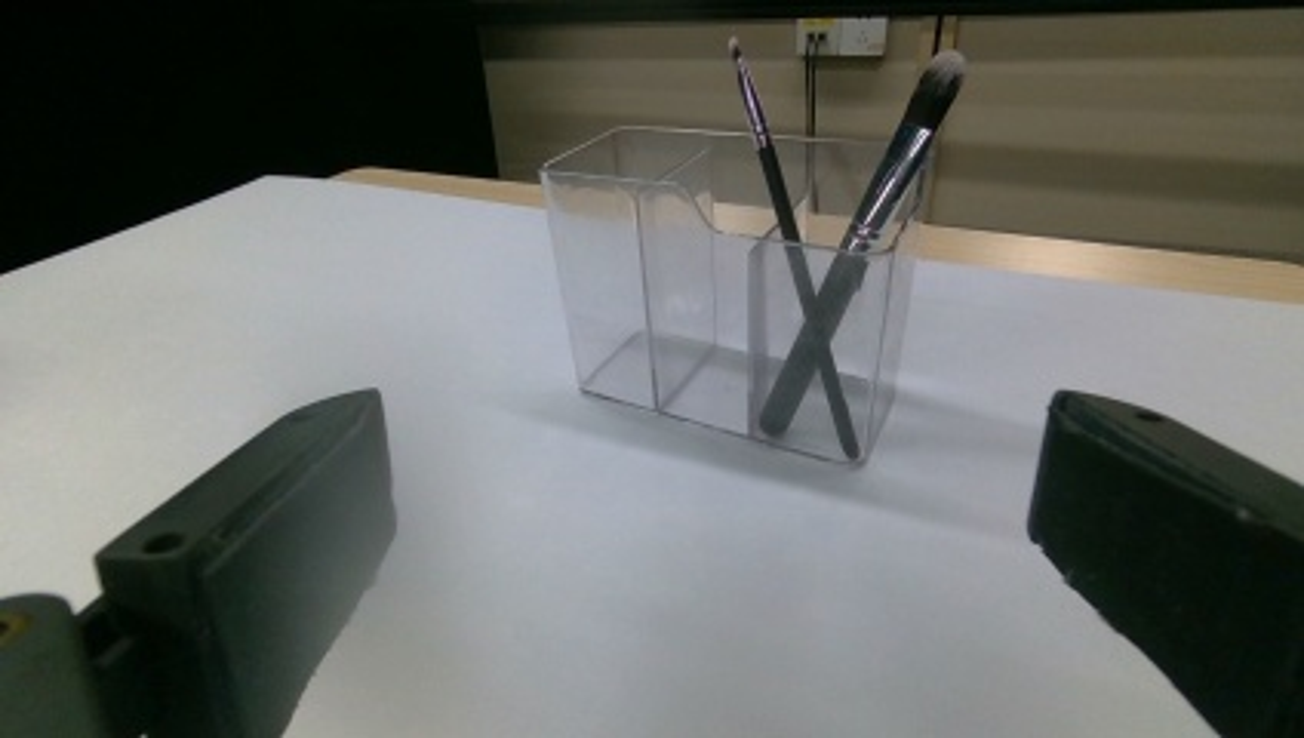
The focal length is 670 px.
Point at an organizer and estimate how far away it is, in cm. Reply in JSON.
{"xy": [687, 318], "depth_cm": 24.3}
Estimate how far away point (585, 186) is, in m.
0.232
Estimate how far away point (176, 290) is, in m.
0.420
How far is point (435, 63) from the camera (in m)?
1.309
